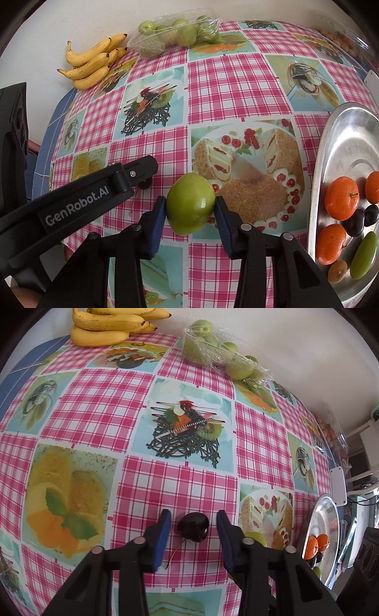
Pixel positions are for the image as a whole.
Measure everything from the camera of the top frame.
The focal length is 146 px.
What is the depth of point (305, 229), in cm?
9.1
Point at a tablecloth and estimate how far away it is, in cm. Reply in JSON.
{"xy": [236, 83], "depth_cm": 15.5}
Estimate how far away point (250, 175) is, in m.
0.12
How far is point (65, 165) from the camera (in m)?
0.23
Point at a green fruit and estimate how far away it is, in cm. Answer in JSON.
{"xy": [191, 204], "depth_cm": 10.0}
